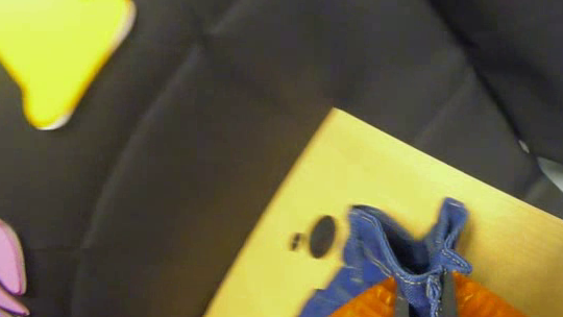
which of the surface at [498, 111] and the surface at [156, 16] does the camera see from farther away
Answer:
The surface at [498, 111].
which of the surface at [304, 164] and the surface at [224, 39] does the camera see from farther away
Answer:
The surface at [304, 164].
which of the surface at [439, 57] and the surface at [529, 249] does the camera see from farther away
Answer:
The surface at [439, 57].
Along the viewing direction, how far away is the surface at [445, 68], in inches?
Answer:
17.5 inches.
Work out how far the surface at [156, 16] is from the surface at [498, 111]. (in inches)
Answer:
22.8 inches.
